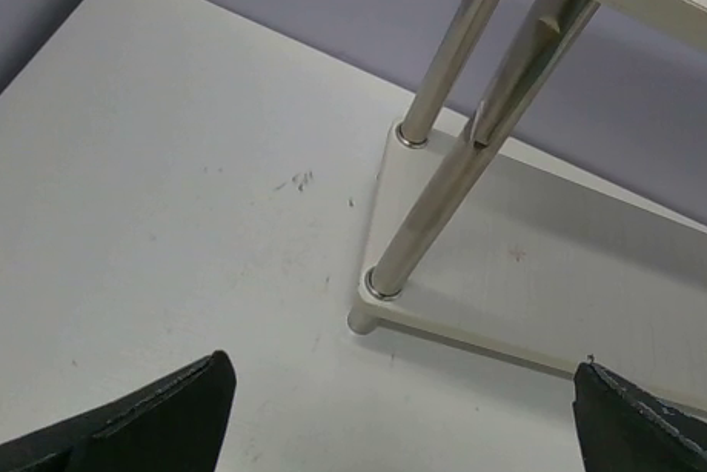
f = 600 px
Q: lateral offset of the shelf leg seen at (558, 14) from the end effector's fingertips. Report lengths in mm.
Answer:
59 mm to the right, roughly.
Still short of the shelf leg seen at (558, 14) after the jaws advance 410 mm straight ahead?
Answer:
no
